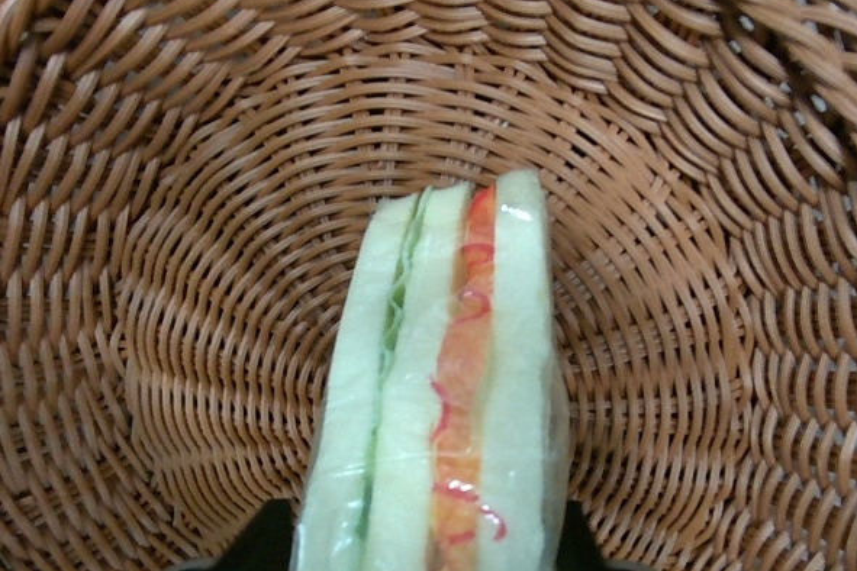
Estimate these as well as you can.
To face the sandwich at x=435, y=447 head-on, the hand should translate 0.6cm right and 4.1cm up.
To point right at the basket at x=174, y=273, I need to shift 8.7cm left and 6.9cm up.
The gripper's remaining advance to be level with the basket at x=174, y=273 is 3.9cm.
